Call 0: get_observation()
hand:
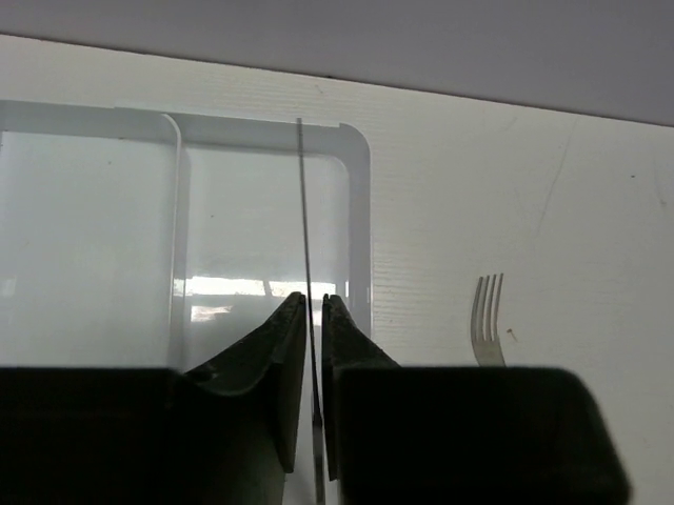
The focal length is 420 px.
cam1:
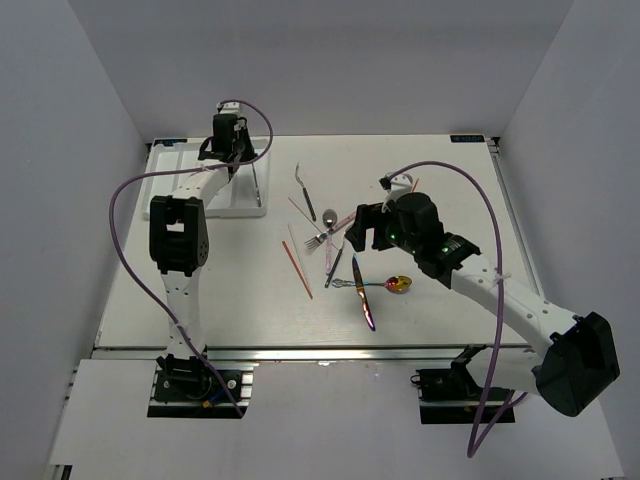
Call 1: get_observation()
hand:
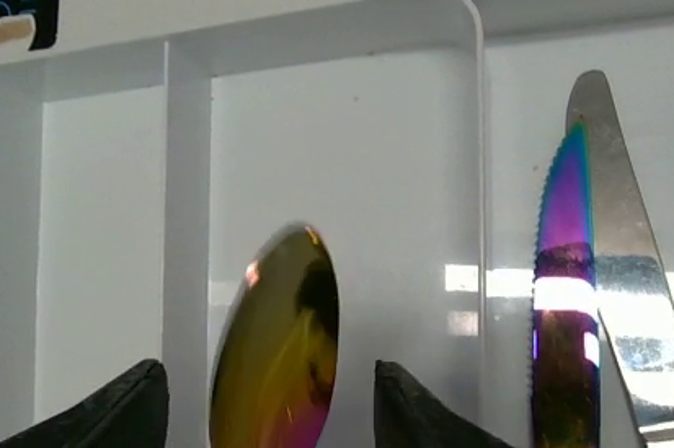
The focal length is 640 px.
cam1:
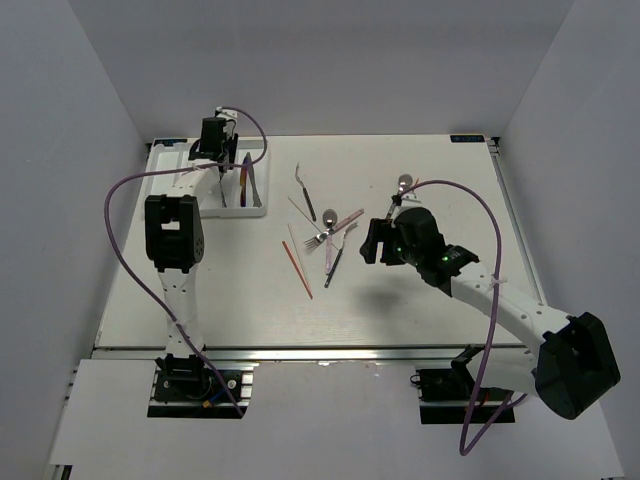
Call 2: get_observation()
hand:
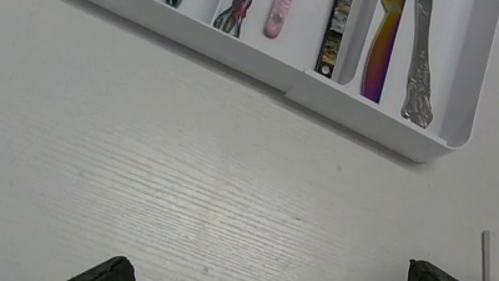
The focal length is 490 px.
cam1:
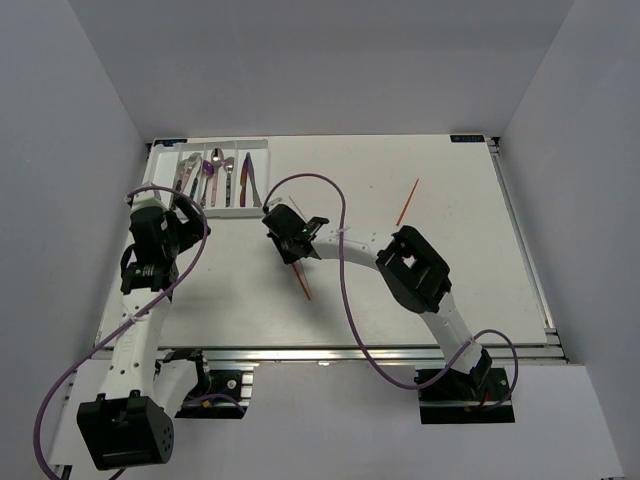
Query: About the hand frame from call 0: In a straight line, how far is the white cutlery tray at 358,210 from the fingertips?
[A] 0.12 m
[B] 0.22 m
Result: [A]
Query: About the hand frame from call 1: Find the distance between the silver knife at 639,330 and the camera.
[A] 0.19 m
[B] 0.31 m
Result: [A]
